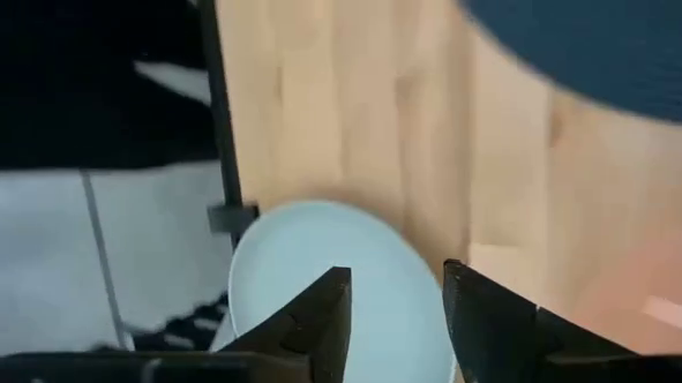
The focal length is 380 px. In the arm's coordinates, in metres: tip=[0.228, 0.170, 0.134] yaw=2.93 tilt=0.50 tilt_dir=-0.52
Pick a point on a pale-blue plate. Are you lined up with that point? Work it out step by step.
Pale-blue plate: at (390, 307)
Where the gripper would land: (488, 195)
Offset right in the picture ≈ -0.065 m
Offset up in the picture ≈ -0.092 m
Picture right, in the arm's axes = (cos(yaw), sin(yaw)) = (cos(2.93), sin(2.93)) = (-0.978, 0.210)
Picture up, in the arm's axes = (-sin(yaw), cos(yaw)) = (-0.210, -0.978)
Move = offset right × picture right + offset up × picture up = -0.065 × (-0.978, 0.210) + (-0.092) × (-0.210, -0.978) = (0.083, 0.076) m
Target = tip + move = (0.228, 0.170) + (0.083, 0.076) = (0.311, 0.246) m
Length of the move = √(0.083² + 0.076²) = 0.113 m
Lined up (within 0.02 m)? 0.113 ≥ 0.02, so no
